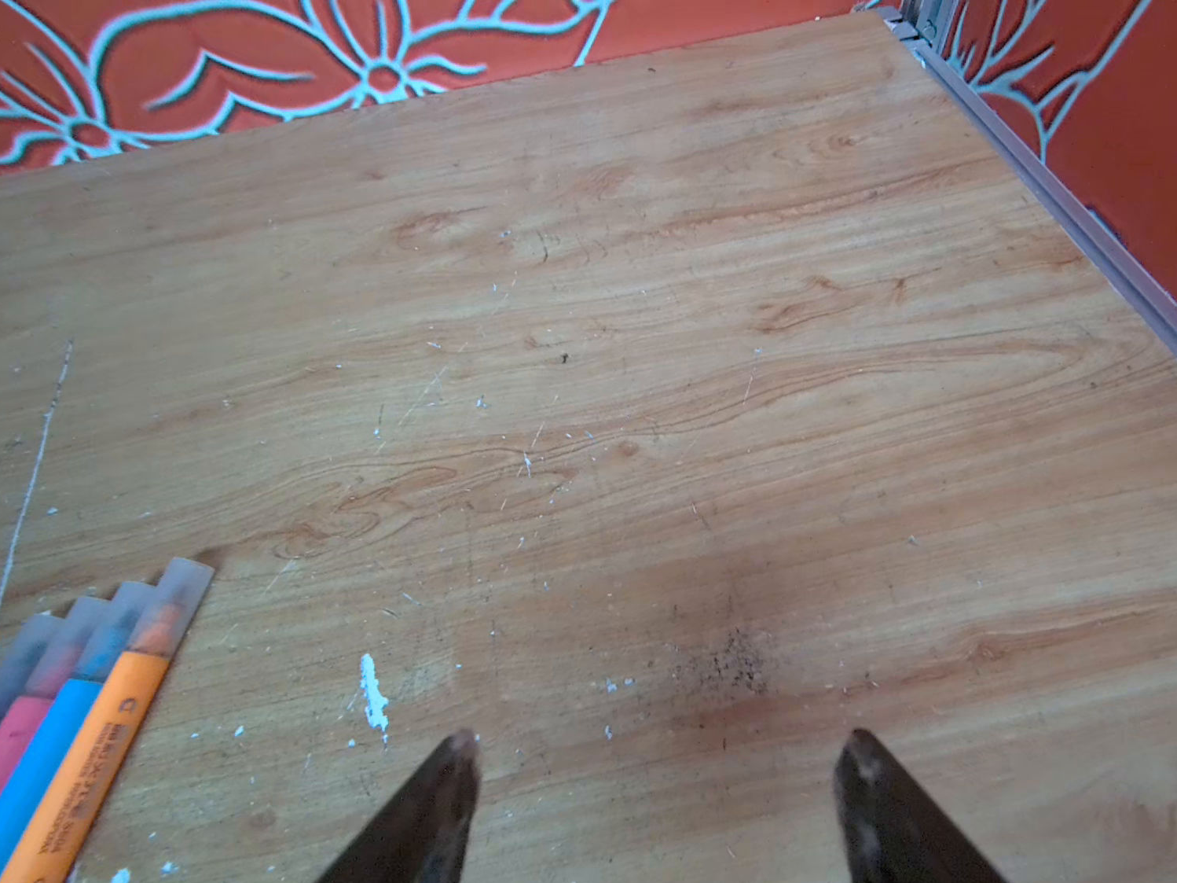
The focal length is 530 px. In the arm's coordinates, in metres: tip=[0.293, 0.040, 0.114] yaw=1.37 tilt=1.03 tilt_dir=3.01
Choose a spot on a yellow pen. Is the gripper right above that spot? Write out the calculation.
Yellow pen: pixel (33, 876)
Spot straight below the gripper: (683, 783)
Gap right in the image ≈ -0.209 m
Gap up in the image ≈ -0.023 m
Image right, in the arm's axes = (cos(yaw), sin(yaw)) = (cos(1.37), sin(1.37)) = (0.199, 0.980)
Image up, in the arm's axes = (-sin(yaw), cos(yaw)) = (-0.980, 0.199)
Move = gap right × image right + gap up × image up = -0.209 × (0.199, 0.980) + (-0.023) × (-0.980, 0.199) = (-0.019, -0.209) m
Target = tip + move = (0.293, 0.040) + (-0.019, -0.209) = (0.274, -0.169) m
Distance to move = √((-0.019)² + (-0.209)²) = 0.210 m
Lined up (within 0.02 m)? 0.210 ≥ 0.02, so no
